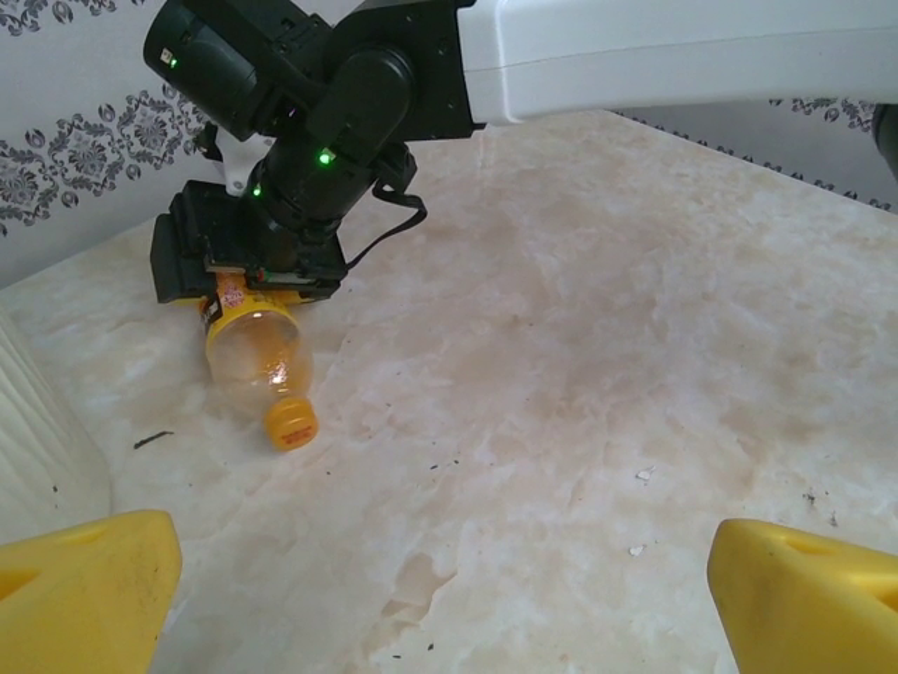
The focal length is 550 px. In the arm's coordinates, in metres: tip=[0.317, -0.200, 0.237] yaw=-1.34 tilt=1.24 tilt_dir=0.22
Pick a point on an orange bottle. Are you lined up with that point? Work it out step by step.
Orange bottle: pixel (260, 358)
Going straight down, the gripper lands: below the image
Offset right in the image ≈ -0.113 m
Offset up in the image ≈ 0.196 m
Image right, in the arm's axes = (cos(yaw), sin(yaw)) = (cos(-1.34), sin(-1.34)) = (0.229, -0.973)
Image up, in the arm's axes = (-sin(yaw), cos(yaw)) = (0.973, 0.229)
Move = offset right × image right + offset up × image up = -0.113 × (0.229, -0.973) + 0.196 × (0.973, 0.229) = (0.165, 0.155) m
Goal = tip + move = (0.317, -0.200) + (0.165, 0.155) = (0.482, -0.045) m
Length of the move = √(0.165² + 0.155²) = 0.226 m
Lined up (within 0.02 m)? 0.226 ≥ 0.02, so no
